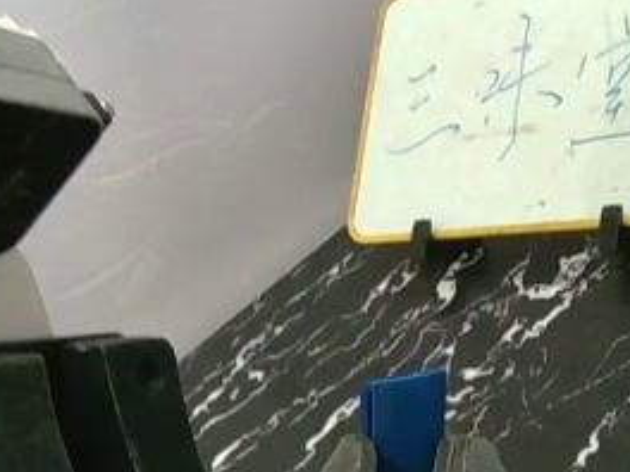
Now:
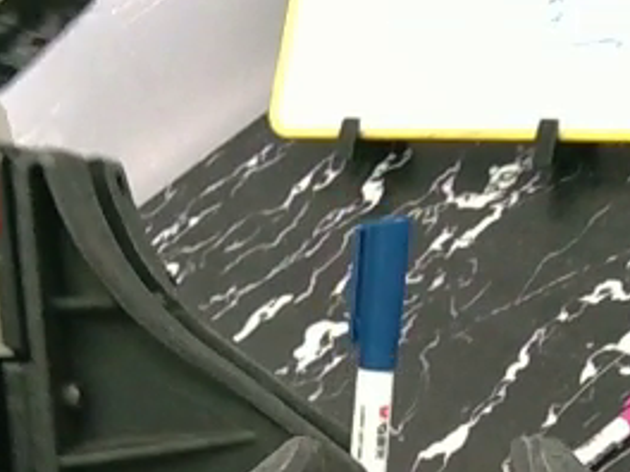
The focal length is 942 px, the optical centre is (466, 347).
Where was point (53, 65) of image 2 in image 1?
[150, 191]
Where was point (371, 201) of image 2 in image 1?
[445, 299]
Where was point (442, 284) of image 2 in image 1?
[513, 375]
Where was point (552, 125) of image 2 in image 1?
[615, 211]
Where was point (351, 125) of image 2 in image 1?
[422, 226]
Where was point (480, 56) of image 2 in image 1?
[543, 151]
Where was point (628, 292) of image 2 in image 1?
out of view
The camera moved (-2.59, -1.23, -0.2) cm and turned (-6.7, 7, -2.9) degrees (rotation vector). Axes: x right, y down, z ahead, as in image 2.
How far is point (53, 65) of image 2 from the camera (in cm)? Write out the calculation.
Match in image 1: (150, 191)
Lens distortion: small
With the camera's turn undone = (150, 191) rotated by (6.7, -7, 2.9) degrees = (16, 43)
Shift in x = 16 - 53 = -37 px
Pixels from centre = 16 - 466 = -450 px
Depth = (focal length * move right - pixels from centre * move ahead) / shift = (942 * (-2.59) - (-450) * (-0.2)) / (-37) = (-2439.78 - 90) / (-37) = -2529.78 / (-37) = 68.4 cm
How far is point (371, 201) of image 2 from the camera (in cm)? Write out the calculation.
Match in image 1: (445, 299)
Lens distortion: small
With the camera's turn undone = (445, 299) rotated by (6.7, -7, 2.9) degrees = (333, 182)
Shift in x = 333 - 371 = -38 px
Pixels from centre = 333 - 466 = -133 px
Depth = (focal length * move right - pixels from centre * move ahead) / shift = (942 * (-2.59) - (-133) * (-0.2)) / (-38) = (-2439.78 - 26.6) / (-38) = -2466.38 / (-38) = 64.9 cm
